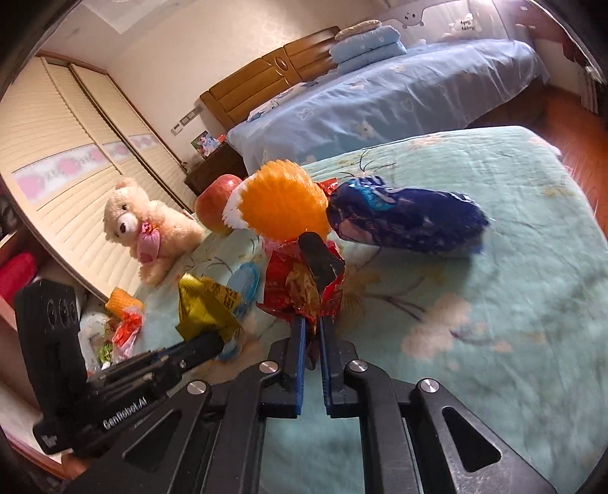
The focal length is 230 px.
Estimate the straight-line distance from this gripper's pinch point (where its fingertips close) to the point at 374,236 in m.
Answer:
0.067

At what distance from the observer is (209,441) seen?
2.11 inches

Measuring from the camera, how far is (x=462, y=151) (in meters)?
0.183

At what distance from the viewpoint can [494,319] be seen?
94 millimetres

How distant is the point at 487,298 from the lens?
0.103m

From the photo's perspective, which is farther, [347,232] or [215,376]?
[215,376]

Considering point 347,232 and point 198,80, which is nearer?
point 347,232

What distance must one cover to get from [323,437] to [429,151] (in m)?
0.271

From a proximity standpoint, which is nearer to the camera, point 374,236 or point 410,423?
point 410,423

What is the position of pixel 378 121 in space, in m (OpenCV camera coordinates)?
(0.154, -0.309, 0.436)

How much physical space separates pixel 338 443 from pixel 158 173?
191.5 cm

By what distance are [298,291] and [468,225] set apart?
11.2 centimetres

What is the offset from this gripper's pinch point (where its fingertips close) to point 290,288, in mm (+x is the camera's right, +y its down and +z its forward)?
(-13, -19, 17)

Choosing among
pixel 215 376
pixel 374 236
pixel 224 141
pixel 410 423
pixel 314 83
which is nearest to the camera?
pixel 410 423

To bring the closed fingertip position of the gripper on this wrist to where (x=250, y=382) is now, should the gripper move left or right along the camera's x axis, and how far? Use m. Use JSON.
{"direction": "left", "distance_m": 0.021}

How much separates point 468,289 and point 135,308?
1.511ft

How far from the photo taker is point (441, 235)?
0.122 metres

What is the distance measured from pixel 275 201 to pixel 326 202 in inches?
1.43

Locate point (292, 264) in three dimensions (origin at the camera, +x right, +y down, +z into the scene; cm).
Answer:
(-1.0, 0.2, 14.8)

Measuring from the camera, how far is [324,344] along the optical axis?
0.309ft

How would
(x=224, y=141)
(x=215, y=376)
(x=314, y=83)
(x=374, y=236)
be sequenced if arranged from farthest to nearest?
(x=224, y=141)
(x=314, y=83)
(x=215, y=376)
(x=374, y=236)

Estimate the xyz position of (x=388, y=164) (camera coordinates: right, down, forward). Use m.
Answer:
(0.089, -0.108, 0.235)

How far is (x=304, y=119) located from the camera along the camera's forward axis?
0.450 m

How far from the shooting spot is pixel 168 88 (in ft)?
5.184

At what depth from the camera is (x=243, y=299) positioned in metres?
0.217

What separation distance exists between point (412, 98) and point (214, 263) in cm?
56.4

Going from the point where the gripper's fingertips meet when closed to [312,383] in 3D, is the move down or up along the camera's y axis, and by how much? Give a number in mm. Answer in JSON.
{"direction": "down", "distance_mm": 39}
